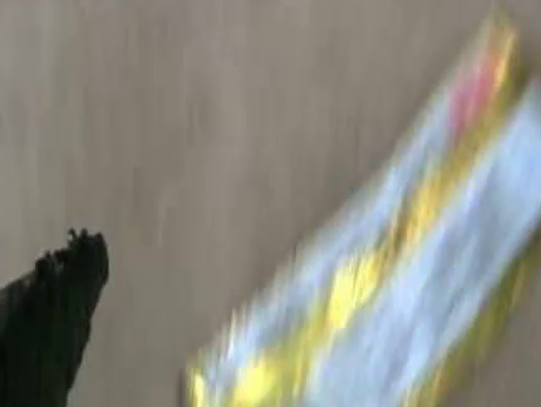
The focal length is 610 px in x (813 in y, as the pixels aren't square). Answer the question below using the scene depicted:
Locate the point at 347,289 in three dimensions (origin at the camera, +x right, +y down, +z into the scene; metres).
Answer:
(0.034, 0.029, 0.269)

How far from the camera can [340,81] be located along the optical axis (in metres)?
0.29

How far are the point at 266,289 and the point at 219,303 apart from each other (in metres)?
0.02

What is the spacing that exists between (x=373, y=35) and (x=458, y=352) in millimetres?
116

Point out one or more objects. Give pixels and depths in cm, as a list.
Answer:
- wrapper (382,308): 26.7 cm

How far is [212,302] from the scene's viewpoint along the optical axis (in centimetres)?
28.1

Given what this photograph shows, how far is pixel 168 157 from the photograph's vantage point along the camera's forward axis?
0.29 m

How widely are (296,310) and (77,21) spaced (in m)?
0.15

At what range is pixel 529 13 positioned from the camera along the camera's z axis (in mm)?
284

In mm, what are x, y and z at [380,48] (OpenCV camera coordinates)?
(52, -54, 288)

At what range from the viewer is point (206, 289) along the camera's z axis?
0.28 metres

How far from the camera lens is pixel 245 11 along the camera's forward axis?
29.7cm

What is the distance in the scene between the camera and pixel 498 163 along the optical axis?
27.3 centimetres

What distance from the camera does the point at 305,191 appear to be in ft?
0.93

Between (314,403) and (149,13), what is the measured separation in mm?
159
